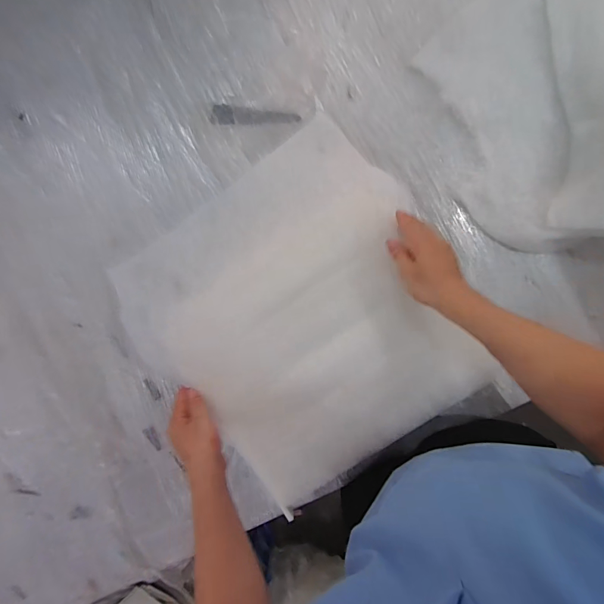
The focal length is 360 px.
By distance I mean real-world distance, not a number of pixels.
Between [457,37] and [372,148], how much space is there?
215mm

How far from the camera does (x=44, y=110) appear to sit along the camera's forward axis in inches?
25.14

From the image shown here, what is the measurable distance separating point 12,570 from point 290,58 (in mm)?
1175

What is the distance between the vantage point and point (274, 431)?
2.075 feet

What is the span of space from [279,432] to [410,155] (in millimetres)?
545

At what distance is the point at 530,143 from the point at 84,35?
2.587 ft

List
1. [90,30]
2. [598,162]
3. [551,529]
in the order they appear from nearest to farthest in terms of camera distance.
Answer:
[551,529] < [598,162] < [90,30]

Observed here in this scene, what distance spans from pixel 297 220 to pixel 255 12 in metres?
0.365

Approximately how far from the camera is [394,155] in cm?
63.9

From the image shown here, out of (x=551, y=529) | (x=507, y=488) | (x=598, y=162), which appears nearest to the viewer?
(x=551, y=529)

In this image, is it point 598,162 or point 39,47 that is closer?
point 598,162

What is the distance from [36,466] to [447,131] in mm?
1021

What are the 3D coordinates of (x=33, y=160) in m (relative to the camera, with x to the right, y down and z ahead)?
(-0.486, -0.256, 0.647)

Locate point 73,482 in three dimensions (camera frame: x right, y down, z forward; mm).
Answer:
(-468, 371, 734)

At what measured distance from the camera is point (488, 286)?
25.93 inches

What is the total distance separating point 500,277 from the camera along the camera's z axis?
657 millimetres

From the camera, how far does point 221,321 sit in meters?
0.595

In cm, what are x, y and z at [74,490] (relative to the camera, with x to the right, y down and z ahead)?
(-46.8, 38.9, 73.8)

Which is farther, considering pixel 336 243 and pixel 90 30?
pixel 90 30

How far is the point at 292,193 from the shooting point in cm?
58.5

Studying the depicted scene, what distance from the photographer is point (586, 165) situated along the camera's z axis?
1.867ft

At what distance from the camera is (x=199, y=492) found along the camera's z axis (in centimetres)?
47.3
